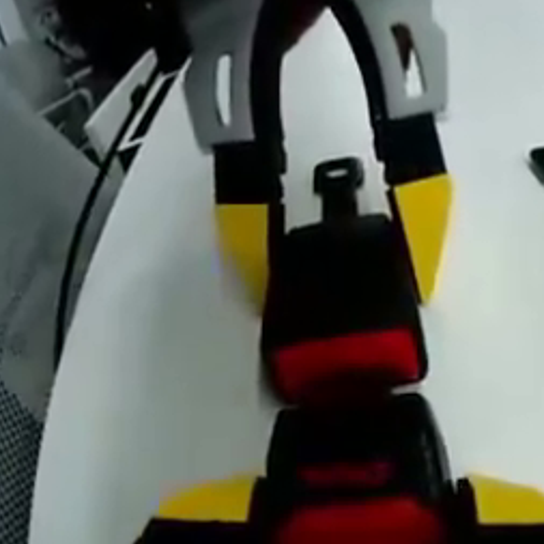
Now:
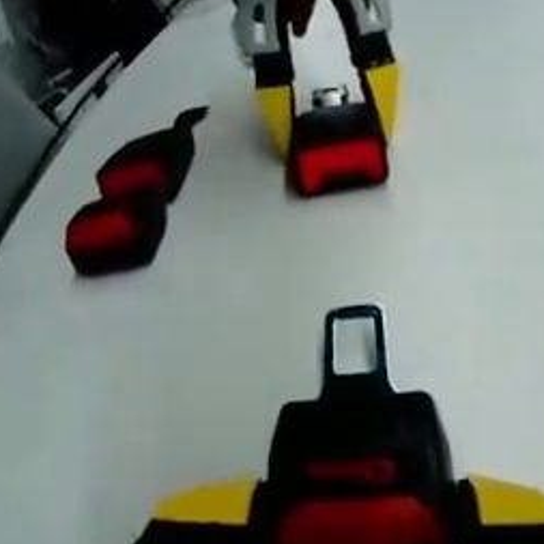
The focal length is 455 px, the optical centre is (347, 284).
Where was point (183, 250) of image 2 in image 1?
hidden
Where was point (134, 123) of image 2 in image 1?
hidden
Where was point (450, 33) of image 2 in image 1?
out of view
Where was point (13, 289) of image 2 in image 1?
[115, 543]
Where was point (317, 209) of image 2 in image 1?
out of view
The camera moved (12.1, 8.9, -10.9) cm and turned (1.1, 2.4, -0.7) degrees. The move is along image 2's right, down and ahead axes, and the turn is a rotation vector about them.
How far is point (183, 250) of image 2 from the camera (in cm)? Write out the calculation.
Same point in image 1: hidden, so can't triangulate
Estimated depth ≈ 22.5 cm
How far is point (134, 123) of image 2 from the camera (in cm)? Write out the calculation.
Same point in image 1: hidden, so can't triangulate
Estimated depth ≈ 38.0 cm
